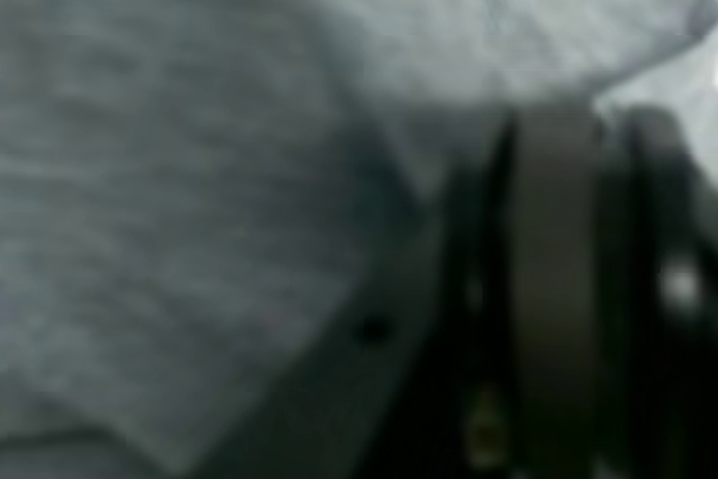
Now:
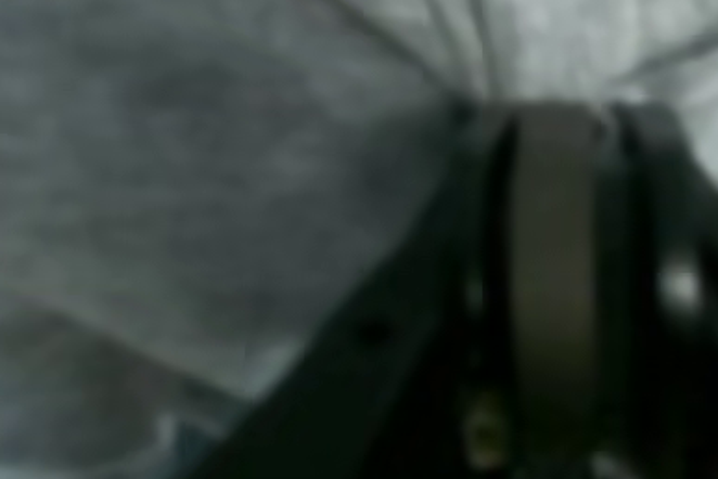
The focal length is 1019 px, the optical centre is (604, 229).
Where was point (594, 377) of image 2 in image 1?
on the gripper
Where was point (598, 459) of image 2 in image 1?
on the gripper
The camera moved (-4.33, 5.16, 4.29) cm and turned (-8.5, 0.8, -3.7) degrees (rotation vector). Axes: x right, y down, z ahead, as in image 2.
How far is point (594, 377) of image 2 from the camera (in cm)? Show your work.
Match in image 1: it moves with the camera, so can't triangulate
Depth by eye ≈ 9.6 cm
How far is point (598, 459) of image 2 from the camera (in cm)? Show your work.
Match in image 1: it moves with the camera, so can't triangulate
Depth by eye ≈ 9.9 cm
